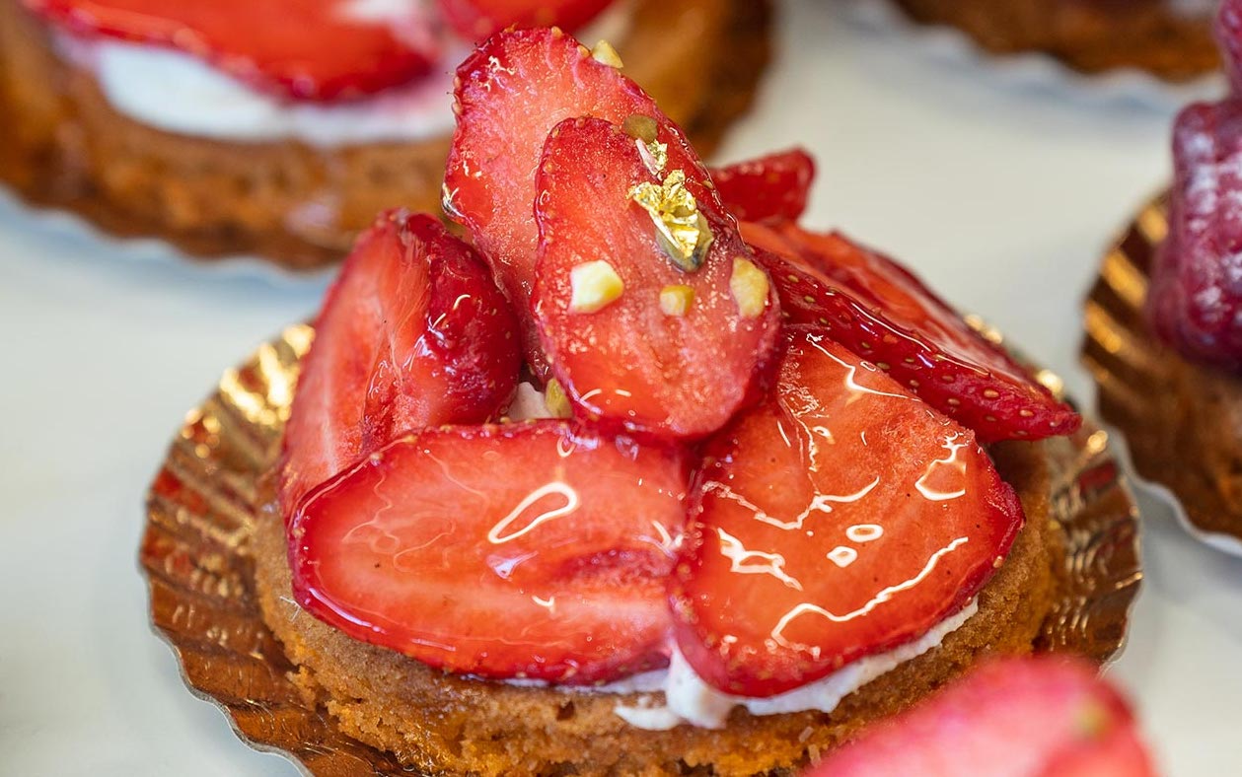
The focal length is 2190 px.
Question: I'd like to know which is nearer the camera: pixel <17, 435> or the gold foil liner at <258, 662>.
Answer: the gold foil liner at <258, 662>

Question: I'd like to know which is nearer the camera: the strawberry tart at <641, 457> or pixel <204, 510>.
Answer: the strawberry tart at <641, 457>

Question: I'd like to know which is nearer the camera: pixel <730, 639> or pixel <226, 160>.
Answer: pixel <730, 639>

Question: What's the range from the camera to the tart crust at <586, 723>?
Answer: roughly 20.8 cm

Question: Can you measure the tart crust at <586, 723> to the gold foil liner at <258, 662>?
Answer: roughly 3.9 cm

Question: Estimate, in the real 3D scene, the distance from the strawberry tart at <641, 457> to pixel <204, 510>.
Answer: roughly 6.7 cm

